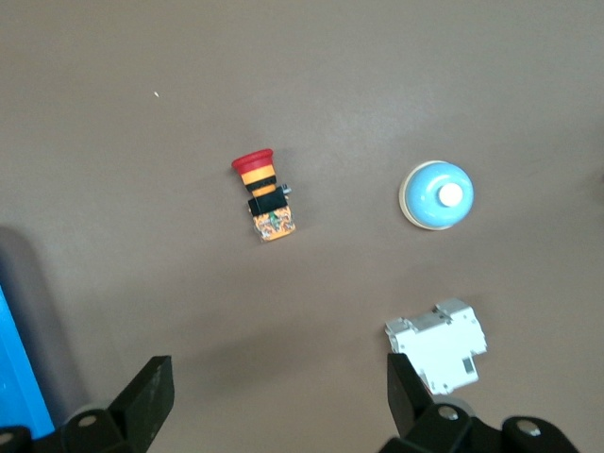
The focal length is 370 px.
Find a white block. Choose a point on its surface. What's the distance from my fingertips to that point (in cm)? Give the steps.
Where the fingertips would meet: at (279, 361), depth ≈ 16.4 cm
White block: at (436, 344), depth ≈ 32.3 cm
Forward = object depth − fingertip depth = 32.3 − 16.4 = 15.9 cm
Right of the fingertips ≈ 12.9 cm
Down from the fingertips ≈ 4.4 cm
Straight-line distance = √(forward² + right² + down²) = √(15.9² + 12.9² + 4.4²) = 20.9 cm
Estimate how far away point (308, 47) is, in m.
0.336
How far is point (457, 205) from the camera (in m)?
0.313
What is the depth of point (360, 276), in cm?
35.2
